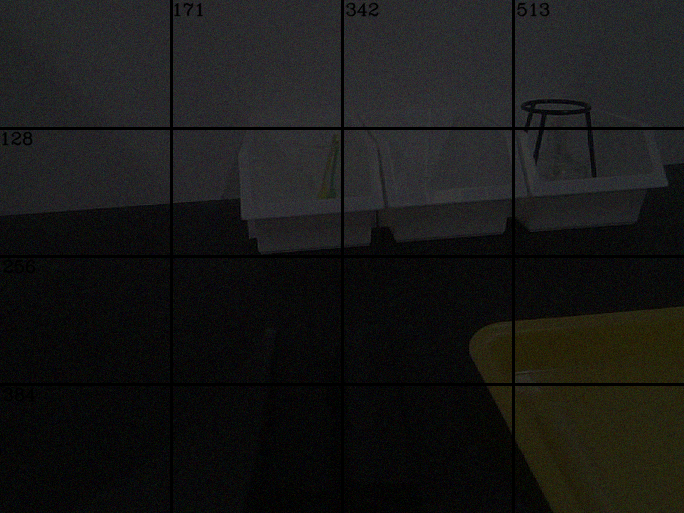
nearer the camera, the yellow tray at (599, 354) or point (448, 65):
The yellow tray at (599, 354)
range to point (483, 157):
66 centimeters
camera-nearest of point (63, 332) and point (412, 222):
Point (63, 332)
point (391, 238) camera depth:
62 centimeters
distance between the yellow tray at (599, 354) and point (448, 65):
48 centimeters
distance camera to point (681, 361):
39 centimeters
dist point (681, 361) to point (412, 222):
29 centimeters
